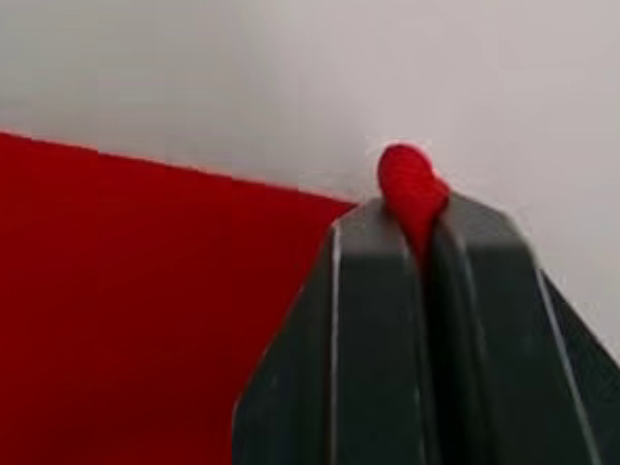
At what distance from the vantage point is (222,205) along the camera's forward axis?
0.395 feet

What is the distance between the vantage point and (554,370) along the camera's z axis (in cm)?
6.2

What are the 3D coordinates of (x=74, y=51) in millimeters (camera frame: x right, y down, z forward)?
(-35, -27, 122)

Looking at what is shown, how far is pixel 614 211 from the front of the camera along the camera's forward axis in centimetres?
11.3

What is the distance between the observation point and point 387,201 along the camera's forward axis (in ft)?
0.306

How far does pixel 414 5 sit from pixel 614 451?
84 mm

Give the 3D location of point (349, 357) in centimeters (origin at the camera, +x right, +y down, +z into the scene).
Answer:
(0.3, 0.9, 6.3)

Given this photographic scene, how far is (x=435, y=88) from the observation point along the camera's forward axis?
4.71 inches

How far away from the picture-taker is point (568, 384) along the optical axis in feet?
0.202

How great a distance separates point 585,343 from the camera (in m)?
0.065

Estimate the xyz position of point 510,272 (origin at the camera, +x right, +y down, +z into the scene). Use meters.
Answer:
(0.017, 0.003, 0.069)

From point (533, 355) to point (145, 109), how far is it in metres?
0.075

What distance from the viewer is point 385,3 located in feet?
0.409

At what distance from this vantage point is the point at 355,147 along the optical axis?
117mm
